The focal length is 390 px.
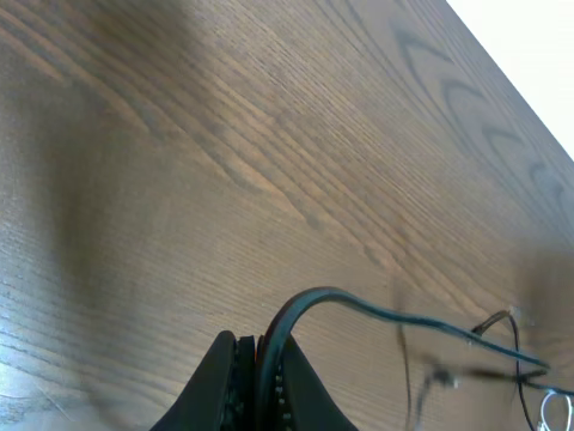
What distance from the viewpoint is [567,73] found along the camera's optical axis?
1.827 feet

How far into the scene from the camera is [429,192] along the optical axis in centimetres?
47.4

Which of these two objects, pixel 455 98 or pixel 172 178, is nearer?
pixel 172 178

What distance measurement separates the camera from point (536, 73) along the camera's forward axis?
572 mm

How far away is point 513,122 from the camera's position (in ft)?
1.96

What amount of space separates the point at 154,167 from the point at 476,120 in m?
0.44

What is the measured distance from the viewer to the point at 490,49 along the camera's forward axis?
554 millimetres

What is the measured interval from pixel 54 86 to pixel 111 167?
0.203ft

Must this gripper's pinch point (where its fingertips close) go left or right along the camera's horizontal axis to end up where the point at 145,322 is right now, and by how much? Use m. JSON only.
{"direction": "left", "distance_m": 0.093}

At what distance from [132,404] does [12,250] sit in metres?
0.13

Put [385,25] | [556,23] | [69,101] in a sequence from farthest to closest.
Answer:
[556,23] → [385,25] → [69,101]

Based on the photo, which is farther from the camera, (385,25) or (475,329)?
(475,329)

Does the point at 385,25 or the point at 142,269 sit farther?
the point at 385,25

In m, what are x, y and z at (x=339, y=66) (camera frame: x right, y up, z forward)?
(0.051, 0.148, 0.390)

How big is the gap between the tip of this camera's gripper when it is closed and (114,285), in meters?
0.20

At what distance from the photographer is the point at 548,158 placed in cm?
66.3

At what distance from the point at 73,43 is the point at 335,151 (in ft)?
0.79

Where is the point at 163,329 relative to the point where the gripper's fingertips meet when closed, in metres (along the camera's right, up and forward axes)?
(-0.083, -0.050, 0.185)

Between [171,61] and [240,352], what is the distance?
0.26 meters

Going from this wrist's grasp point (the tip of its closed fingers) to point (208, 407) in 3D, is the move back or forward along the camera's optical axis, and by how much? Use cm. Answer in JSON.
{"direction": "back", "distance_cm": 3.5}

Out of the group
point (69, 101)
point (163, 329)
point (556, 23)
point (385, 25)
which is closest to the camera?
point (69, 101)

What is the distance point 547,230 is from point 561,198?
0.08 meters

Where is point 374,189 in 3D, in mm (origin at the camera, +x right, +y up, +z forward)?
(91, 27, 417)

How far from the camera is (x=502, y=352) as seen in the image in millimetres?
566

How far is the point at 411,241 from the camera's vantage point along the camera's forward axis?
1.483ft

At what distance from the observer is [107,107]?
0.849 feet

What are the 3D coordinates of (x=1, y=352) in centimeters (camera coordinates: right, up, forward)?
(-17.3, -8.3, 22.0)
